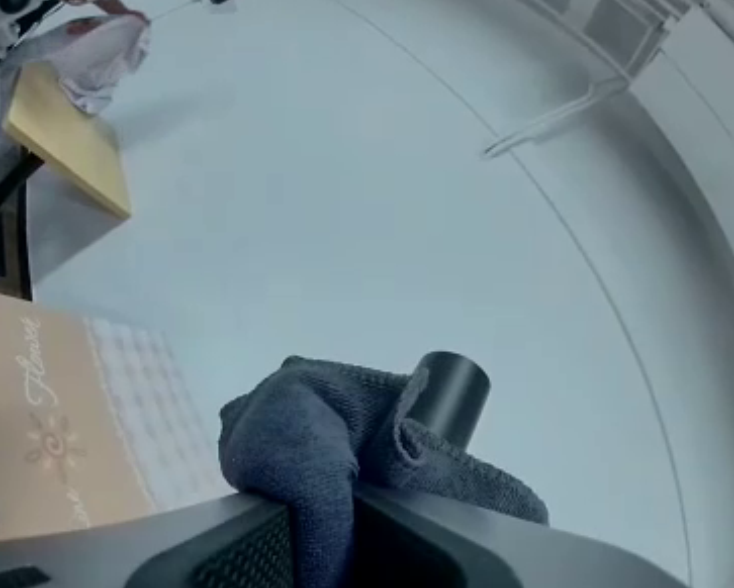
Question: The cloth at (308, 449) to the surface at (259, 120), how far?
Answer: It's about 54.9 inches.

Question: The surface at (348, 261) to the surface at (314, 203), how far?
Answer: It's about 10.0 inches.

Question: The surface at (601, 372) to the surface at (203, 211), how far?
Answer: It's about 60.8 inches.

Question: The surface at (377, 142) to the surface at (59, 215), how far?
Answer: It's about 58.6 inches.

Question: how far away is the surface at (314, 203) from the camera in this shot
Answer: Its depth is about 41.5 inches.

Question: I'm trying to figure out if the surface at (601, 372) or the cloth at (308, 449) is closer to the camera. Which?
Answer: The cloth at (308, 449).

